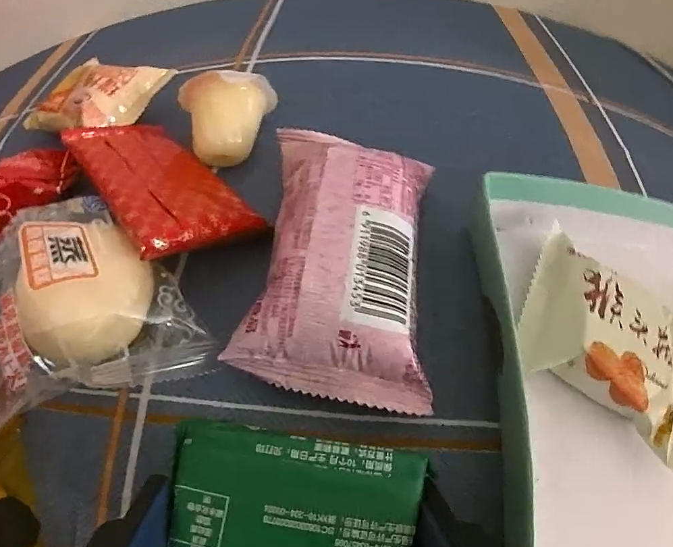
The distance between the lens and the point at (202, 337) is 5 inches.
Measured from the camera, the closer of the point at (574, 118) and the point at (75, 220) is the point at (75, 220).
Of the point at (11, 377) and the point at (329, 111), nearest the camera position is the point at (11, 377).
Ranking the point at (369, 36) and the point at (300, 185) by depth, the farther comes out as the point at (369, 36).
